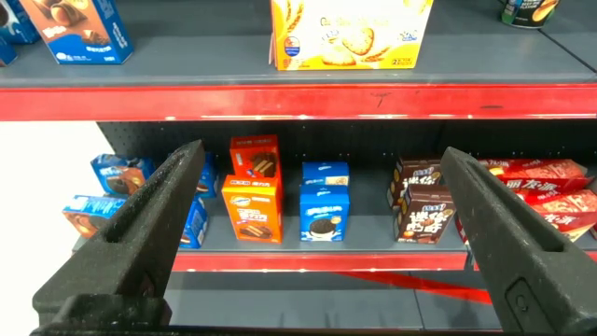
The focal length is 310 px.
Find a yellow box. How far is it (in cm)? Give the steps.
Pixel: (334, 34)
Opposite edges: (273, 35), (423, 35)
Span in pixels = 423 - 273 = 150 px
Real span ≈ 16.6 cm
Distance from the camera = focal length × real span / span in pixels = 310 × 16.6 / 150 = 34.3 cm
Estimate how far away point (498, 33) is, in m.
0.449
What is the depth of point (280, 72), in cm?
37.0
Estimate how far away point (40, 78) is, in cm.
37.7
